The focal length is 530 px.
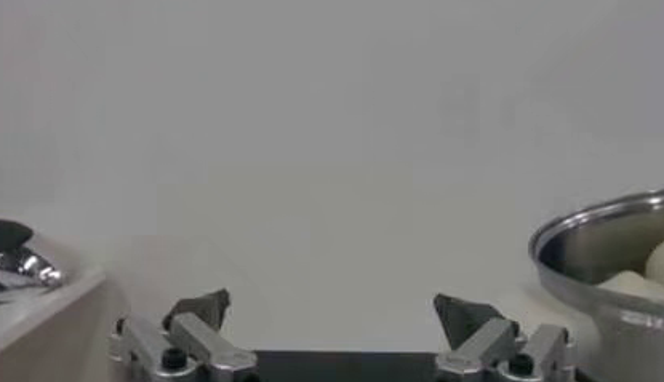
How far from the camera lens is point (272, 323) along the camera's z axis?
760 mm

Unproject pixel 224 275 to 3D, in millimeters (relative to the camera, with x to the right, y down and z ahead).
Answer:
(-154, 121, 752)

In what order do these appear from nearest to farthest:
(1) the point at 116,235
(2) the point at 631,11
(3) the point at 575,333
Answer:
(3) the point at 575,333, (2) the point at 631,11, (1) the point at 116,235

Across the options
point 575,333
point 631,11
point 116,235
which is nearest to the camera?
point 575,333

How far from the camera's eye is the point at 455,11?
0.678 metres

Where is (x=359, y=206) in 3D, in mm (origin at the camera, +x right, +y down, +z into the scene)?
(36, 21, 726)

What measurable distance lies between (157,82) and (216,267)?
0.896 ft

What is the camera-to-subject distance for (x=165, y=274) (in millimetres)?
757

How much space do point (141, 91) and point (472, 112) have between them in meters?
0.452

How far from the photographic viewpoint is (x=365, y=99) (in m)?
0.703

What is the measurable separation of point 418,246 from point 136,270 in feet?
1.328

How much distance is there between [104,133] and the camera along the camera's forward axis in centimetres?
73.0

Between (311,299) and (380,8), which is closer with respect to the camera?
(380,8)

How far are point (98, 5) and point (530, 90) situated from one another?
0.593m

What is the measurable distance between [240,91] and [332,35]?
5.68 inches

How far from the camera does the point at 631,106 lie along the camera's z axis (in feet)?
2.218

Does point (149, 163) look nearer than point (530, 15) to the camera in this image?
No

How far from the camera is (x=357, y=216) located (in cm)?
72.8

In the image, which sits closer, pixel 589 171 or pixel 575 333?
pixel 575 333

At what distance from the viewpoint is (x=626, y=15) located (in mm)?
661

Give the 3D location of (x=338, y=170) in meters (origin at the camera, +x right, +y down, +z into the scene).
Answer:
(0.008, -0.029, 0.720)

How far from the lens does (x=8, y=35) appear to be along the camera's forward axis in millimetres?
717

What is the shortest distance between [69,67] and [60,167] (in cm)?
14.2
